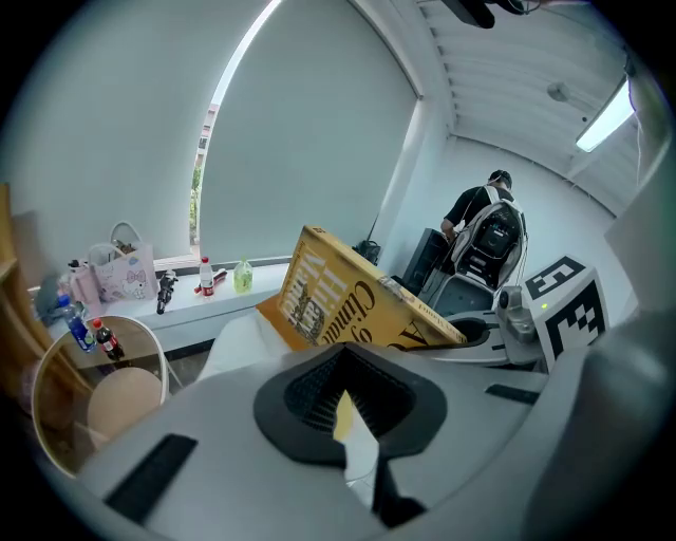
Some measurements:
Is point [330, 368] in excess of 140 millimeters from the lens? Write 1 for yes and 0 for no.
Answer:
0
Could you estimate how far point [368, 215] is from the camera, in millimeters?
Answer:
Looks like 1704 millimeters.
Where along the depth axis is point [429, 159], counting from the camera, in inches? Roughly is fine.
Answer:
Depth: 68 inches.
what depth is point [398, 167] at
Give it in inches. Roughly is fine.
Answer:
It's 65 inches away.
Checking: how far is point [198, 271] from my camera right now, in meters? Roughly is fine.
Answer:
0.81 meters from the camera.
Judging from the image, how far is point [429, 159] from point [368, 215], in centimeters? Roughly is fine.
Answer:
My estimate is 125 centimeters.
